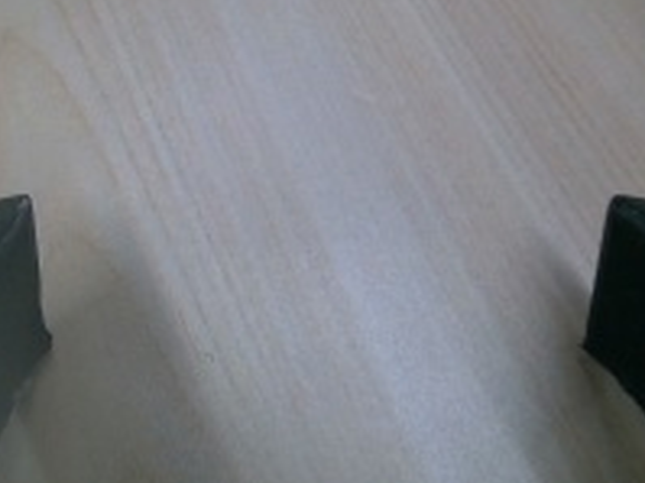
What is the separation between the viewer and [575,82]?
0.127m

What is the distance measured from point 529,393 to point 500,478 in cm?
1.3

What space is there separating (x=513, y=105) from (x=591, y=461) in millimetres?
58

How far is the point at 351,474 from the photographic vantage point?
97mm

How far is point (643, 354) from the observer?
8.6 centimetres

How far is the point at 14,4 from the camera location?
0.414 ft

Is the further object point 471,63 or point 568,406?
point 471,63

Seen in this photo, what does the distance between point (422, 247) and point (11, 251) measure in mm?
61

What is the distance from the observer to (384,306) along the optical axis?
0.351ft

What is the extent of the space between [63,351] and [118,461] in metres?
0.018

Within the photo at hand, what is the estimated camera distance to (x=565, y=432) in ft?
0.333

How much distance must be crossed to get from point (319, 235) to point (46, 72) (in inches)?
2.25

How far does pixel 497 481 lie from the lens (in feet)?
0.321

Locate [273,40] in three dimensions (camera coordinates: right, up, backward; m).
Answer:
(-0.009, 0.037, -0.127)

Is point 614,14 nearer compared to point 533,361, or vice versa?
point 533,361

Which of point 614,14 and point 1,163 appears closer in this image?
point 1,163

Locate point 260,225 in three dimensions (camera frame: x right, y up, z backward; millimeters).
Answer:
(-10, 3, -111)

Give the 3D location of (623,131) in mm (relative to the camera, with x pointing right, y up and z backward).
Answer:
(51, 19, -124)

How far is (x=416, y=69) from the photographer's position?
12.6cm

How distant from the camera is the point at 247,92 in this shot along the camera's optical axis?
12.2 centimetres
